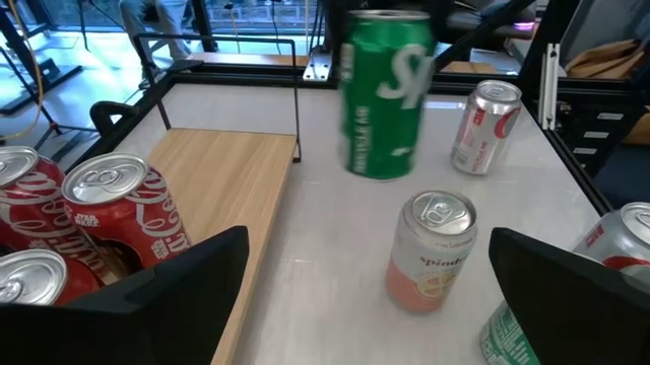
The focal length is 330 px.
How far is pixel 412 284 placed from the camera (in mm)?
298

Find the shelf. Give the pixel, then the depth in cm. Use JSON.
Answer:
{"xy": [229, 183], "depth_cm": 40.5}

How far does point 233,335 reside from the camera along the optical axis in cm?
27.0

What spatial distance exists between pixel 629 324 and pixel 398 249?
23.8 centimetres

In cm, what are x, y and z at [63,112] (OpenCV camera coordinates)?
(-191.1, -53.5, 234.8)

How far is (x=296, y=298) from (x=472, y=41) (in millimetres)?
579

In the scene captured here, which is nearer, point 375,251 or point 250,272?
point 250,272

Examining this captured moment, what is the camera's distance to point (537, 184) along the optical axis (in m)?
0.478

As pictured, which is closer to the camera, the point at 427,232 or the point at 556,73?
the point at 427,232

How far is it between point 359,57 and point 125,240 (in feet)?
0.674

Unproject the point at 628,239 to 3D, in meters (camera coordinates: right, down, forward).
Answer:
(0.238, 0.043, 0.258)

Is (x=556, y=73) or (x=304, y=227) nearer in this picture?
(x=304, y=227)

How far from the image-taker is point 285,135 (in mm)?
480

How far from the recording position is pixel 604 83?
2.271ft

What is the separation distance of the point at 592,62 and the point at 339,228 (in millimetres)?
1215

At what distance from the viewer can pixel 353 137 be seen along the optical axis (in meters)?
0.252

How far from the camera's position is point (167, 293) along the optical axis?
0.065 metres

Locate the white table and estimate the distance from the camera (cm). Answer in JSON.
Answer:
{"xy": [335, 233], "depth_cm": 40.8}

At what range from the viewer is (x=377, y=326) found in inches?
12.68
